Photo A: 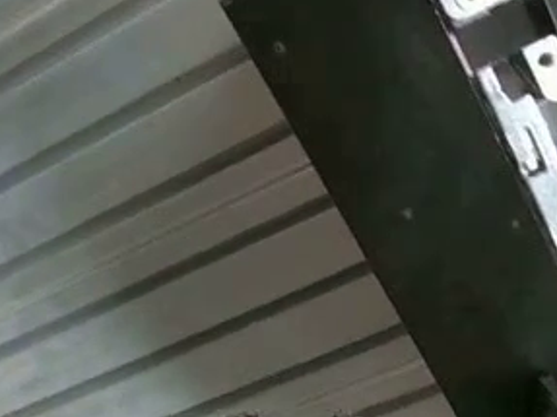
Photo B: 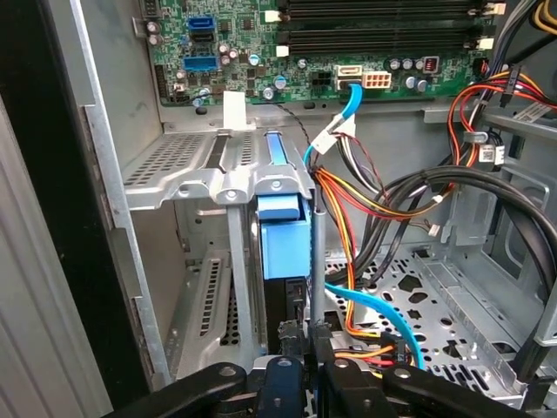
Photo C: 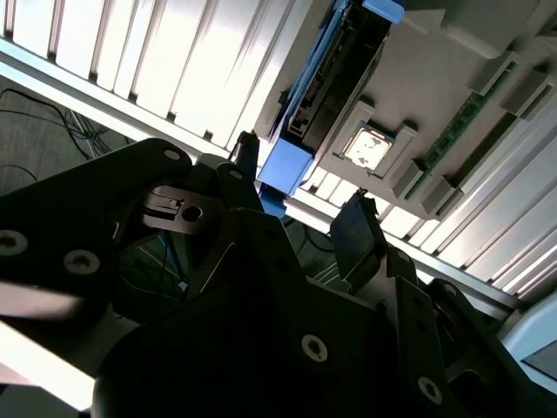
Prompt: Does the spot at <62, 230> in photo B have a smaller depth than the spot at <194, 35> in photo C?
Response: yes

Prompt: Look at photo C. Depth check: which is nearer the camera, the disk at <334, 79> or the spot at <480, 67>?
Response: the disk at <334, 79>

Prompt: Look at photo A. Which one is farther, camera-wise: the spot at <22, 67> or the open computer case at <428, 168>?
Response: the spot at <22, 67>

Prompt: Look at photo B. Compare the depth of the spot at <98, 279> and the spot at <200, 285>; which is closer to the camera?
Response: the spot at <98, 279>

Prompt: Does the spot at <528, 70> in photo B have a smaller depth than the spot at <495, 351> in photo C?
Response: no

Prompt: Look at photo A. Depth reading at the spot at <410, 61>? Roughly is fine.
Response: approx. 14cm

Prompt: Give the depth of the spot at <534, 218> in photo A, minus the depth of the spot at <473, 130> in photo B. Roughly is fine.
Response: -10cm

